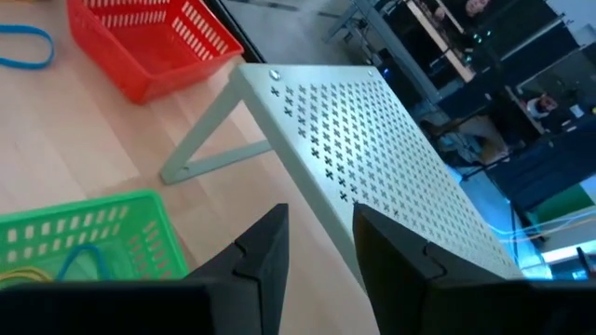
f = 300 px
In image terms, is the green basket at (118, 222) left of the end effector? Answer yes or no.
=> Yes.
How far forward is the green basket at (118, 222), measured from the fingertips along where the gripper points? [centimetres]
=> 9.2
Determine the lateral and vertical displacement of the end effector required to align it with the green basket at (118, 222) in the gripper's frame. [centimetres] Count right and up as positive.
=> -13.9, -5.9
